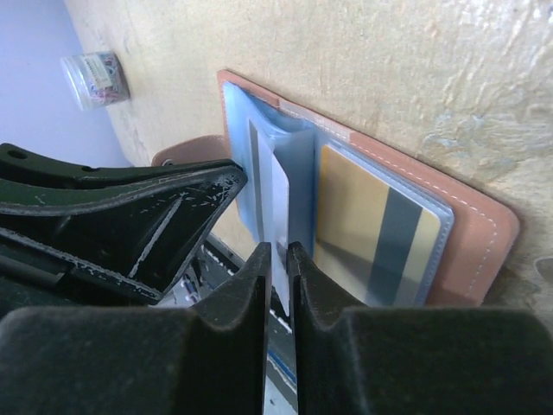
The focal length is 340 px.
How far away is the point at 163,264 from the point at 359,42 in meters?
0.141

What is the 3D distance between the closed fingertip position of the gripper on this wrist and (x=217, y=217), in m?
0.052

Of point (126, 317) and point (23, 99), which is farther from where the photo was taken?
point (23, 99)

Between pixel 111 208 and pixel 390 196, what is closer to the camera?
pixel 390 196

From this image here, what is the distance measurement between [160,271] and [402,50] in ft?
0.503

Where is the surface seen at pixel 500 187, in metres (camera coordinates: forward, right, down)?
(0.085, 0.055, -0.006)

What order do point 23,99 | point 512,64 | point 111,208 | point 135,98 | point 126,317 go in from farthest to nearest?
1. point 23,99
2. point 135,98
3. point 111,208
4. point 512,64
5. point 126,317

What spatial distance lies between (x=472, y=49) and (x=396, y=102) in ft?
0.084

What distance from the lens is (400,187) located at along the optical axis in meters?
0.100

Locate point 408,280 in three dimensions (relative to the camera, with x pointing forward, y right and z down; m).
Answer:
(0.110, 0.041, 0.022)

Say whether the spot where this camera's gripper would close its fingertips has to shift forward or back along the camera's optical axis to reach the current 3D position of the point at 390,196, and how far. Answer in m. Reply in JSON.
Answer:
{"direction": "back", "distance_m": 0.046}

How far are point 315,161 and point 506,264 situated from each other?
0.073m

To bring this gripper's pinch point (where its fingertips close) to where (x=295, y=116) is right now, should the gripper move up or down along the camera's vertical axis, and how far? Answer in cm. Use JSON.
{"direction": "up", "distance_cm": 5.5}

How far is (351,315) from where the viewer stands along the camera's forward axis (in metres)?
0.034

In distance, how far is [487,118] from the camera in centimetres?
8.1

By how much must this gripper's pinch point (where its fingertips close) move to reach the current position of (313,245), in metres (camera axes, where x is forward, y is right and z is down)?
(0.011, 0.016, 0.000)

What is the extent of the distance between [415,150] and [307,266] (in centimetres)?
4.9

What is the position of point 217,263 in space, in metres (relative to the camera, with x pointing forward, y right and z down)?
(0.355, -0.068, 0.053)

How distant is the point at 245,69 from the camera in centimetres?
16.4

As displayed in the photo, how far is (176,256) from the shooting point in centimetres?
18.3

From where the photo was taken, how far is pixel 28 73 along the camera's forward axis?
573 millimetres

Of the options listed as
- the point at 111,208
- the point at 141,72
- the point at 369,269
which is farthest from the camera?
the point at 141,72

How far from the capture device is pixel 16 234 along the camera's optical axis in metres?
0.140

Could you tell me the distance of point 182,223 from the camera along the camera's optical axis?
0.585 feet

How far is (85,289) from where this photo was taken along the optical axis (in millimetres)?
167

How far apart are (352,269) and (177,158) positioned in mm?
129

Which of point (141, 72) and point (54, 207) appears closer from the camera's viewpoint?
point (54, 207)
